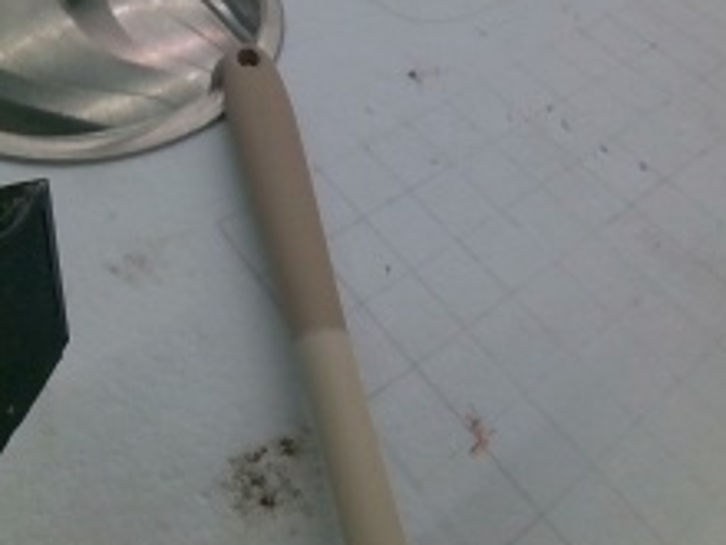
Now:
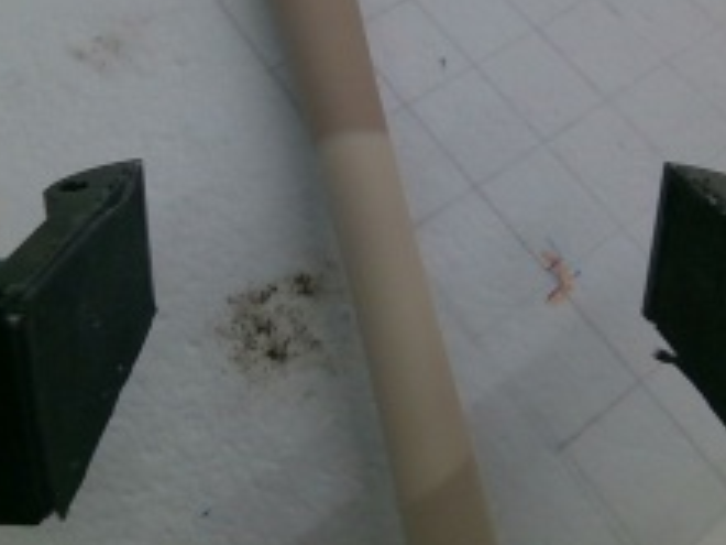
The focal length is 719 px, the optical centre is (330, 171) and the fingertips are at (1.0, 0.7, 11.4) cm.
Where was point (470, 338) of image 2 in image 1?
[412, 484]
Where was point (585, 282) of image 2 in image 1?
[499, 437]
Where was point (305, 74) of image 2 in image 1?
[284, 281]
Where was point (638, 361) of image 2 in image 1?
[541, 498]
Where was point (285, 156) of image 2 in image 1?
[271, 347]
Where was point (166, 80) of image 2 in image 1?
[180, 288]
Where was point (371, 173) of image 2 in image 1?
[335, 359]
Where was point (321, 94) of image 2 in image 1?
[297, 297]
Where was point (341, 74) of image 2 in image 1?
[312, 284]
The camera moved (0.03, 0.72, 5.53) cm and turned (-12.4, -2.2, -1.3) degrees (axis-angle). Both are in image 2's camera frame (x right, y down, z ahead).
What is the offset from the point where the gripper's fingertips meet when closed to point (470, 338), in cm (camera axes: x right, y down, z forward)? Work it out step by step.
Match in image 1: (412, 484)
Lens distortion: small
Without the rotation = (412, 484) rotated by (12.4, 2.2, 1.3) degrees = (429, 315)
Parallax in x = 429 - 470 = -41 px
Pixels from centre = 429 - 330 = 99 px
Depth = (focal length * move right - pixels from centre * move ahead) / parallax = (719 * 0.03 - 99 * 5.53) / (-41) = (21.57 - 547.47) / (-41) = -525.9 / (-41) = 12.8 cm
Right of the camera = (x - centre x) * depth / focal length = (470 - 330) * 12.8 / 719 = 2.5 cm
Down from the camera = (y - centre y) * depth / focal length = (338 - 171) * 12.8 / 719 = 3.0 cm
Offset = (right, down, depth) - fingertips = (2.5, 3.0, 12.8) - (1.0, 0.7, 11.4) = (1.5, 2.3, 1.4) cm
Would closing now pinch that exact spot? no
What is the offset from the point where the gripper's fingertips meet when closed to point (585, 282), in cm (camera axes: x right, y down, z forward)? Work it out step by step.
Match in image 1: (499, 437)
Lens distortion: small
Without the rotation = (499, 437) rotated by (12.4, 2.2, 1.3) degrees = (514, 276)
Parallax in x = 514 - 585 = -71 px
Pixels from centre = 514 - 330 = 184 px
Depth = (focal length * move right - pixels from centre * move ahead) / parallax = (719 * 0.03 - 184 * 5.53) / (-71) = (21.57 - 1017.52) / (-71) = -995.95 / (-71) = 14.0 cm
Right of the camera = (x - centre x) * depth / focal length = (585 - 330) * 14.0 / 719 = 5.0 cm
Down from the camera = (y - centre y) * depth / focal length = (282 - 171) * 14.0 / 719 = 2.2 cm
Offset = (right, down, depth) - fingertips = (5.0, 2.2, 14.0) - (1.0, 0.7, 11.4) = (4.0, 1.5, 2.6) cm
Would closing now pinch that exact spot? no
